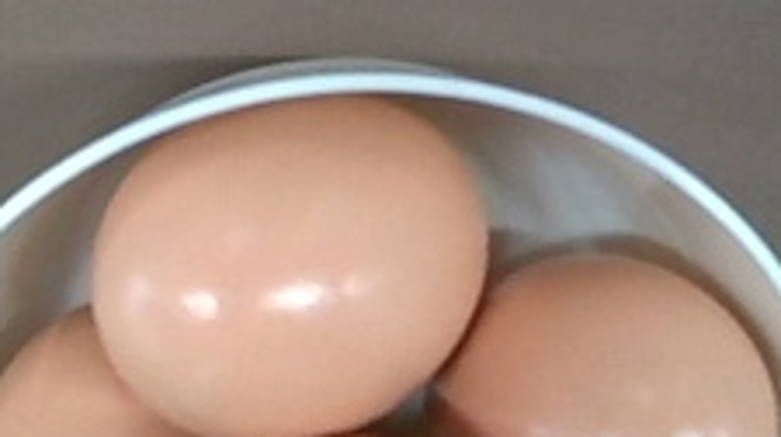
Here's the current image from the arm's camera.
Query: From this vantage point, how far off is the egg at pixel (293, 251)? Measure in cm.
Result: 14.5
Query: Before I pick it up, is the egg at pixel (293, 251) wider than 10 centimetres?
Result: no
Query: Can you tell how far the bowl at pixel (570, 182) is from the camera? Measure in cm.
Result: 16.8
